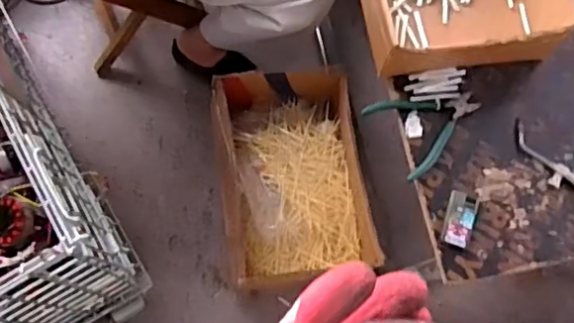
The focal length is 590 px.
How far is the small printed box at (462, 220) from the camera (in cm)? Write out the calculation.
Opposite edges: (466, 194), (452, 247)
Actual span ≈ 7.0 cm
Span in pixels = √((466 − 452)² + (247 − 194)²) = 55 px
Distance from the camera = focal length × actual span ÷ span in pixels = 590 × 7.0 ÷ 55 = 75.1 cm
